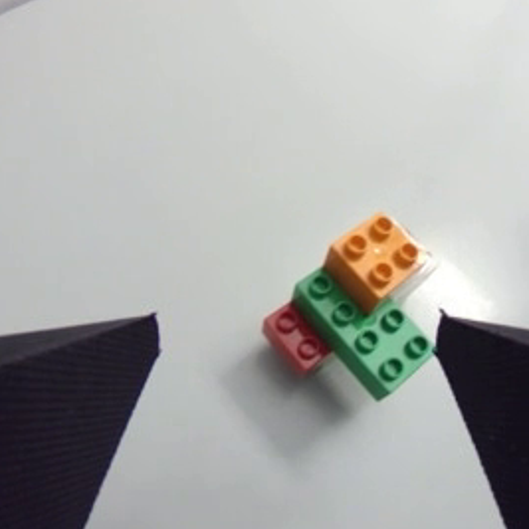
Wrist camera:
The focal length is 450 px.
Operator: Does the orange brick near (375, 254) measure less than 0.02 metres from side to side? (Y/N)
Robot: N.
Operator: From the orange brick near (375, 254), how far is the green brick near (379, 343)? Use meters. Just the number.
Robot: 0.038
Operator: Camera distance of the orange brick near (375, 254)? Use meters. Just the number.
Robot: 0.187
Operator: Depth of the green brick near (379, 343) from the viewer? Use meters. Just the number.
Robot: 0.181
